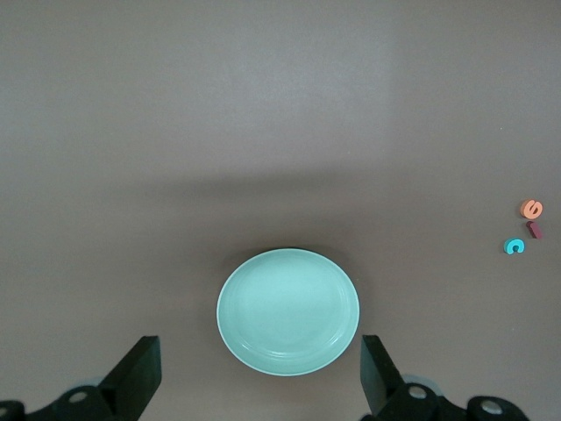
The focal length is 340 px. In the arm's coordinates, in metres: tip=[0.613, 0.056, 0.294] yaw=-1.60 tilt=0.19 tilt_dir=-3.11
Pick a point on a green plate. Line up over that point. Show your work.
Green plate: pixel (287, 312)
Going straight down, the gripper lands at: (272, 199)
Offset right in the picture: about 0.018 m
Offset up in the picture: about -0.166 m
Picture right, in the arm's axes = (cos(yaw), sin(yaw)) = (cos(-1.60), sin(-1.60)) = (-0.029, -1.000)
Picture up, in the arm's axes = (-sin(yaw), cos(yaw)) = (1.000, -0.029)
Move = offset right * picture right + offset up * picture up = 0.018 * (-0.029, -1.000) + (-0.166) * (1.000, -0.029) = (-0.167, -0.013) m
New position = tip + move = (0.613, 0.056) + (-0.167, -0.013) = (0.446, 0.043) m
Length of the move = sqrt((-0.167)^2 + (-0.013)^2) = 0.168 m
Lined up before the move (within 0.02 m)? 0.168 >= 0.02, so no
